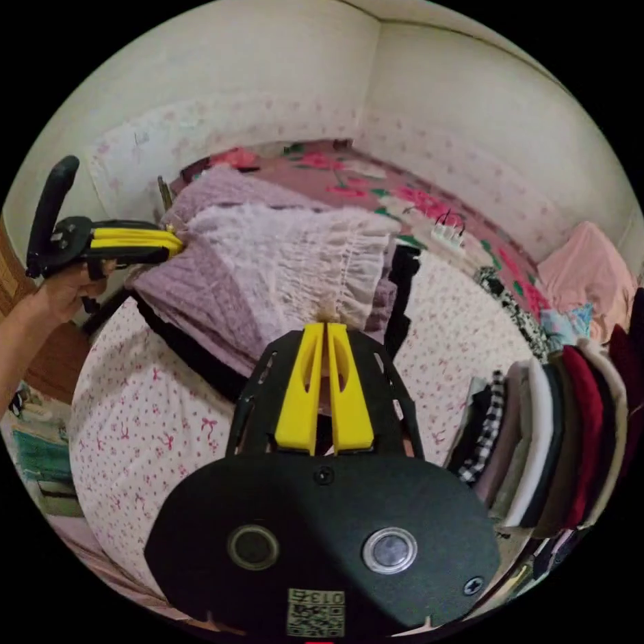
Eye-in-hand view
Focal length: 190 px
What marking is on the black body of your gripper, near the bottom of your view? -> It has a black-and-white square code label with small characters printed above it.
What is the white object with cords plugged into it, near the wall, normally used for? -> Powering several electrical devices
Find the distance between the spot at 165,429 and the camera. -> 259 millimetres
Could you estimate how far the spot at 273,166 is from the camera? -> 1250 millimetres
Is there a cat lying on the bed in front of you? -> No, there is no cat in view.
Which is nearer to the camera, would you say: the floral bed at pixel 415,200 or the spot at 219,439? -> the spot at 219,439
